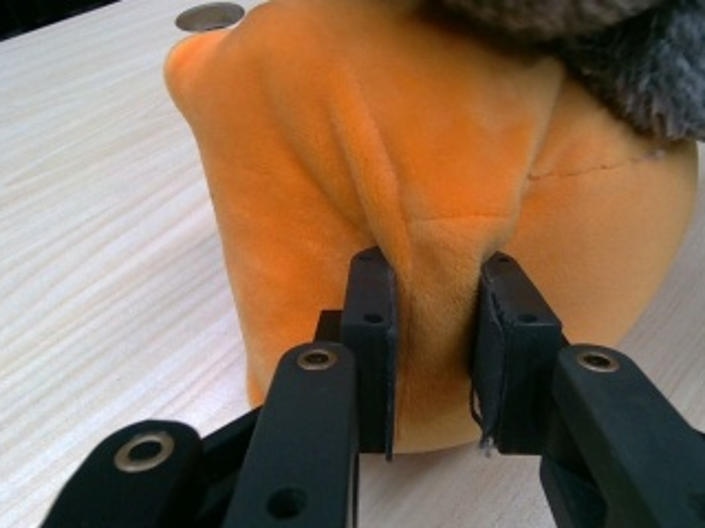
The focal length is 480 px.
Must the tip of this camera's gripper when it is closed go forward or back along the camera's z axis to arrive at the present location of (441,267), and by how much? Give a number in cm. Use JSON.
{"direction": "back", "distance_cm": 2.0}

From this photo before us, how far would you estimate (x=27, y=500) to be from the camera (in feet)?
0.474

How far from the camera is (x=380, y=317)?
0.260 feet

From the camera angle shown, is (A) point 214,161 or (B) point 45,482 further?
(B) point 45,482

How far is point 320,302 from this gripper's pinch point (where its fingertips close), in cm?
2.6

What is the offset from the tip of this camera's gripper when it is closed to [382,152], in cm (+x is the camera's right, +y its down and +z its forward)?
(-1.1, -3.4, 0.1)

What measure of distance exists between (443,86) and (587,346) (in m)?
0.070

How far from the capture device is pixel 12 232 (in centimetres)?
22.1

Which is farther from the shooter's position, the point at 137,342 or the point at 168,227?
the point at 168,227

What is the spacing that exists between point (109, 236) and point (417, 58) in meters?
0.162

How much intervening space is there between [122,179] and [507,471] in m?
0.213

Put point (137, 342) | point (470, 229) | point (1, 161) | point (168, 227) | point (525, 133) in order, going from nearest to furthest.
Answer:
1. point (470, 229)
2. point (525, 133)
3. point (137, 342)
4. point (168, 227)
5. point (1, 161)

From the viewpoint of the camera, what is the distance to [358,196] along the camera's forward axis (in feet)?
0.359

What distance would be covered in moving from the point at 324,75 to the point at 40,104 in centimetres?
25.2

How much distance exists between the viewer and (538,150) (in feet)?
0.381

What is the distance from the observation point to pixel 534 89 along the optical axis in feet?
0.354

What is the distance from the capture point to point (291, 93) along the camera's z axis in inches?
4.72

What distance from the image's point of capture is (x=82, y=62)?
1.062ft

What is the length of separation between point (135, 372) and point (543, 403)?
0.140m

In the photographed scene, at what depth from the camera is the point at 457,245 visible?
0.299 feet

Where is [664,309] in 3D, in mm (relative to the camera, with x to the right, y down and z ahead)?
(112, 16, 163)

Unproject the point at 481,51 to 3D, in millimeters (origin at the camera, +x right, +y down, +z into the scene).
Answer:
(27, -44, 97)

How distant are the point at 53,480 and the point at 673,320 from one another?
0.677 ft

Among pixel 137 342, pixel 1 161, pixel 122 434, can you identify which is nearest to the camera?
pixel 122 434

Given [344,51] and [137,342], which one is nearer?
[344,51]

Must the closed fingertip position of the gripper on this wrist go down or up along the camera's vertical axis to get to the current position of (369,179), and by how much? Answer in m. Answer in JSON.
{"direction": "up", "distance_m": 0.028}

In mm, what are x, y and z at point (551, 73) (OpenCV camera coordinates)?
(45, -43, 103)
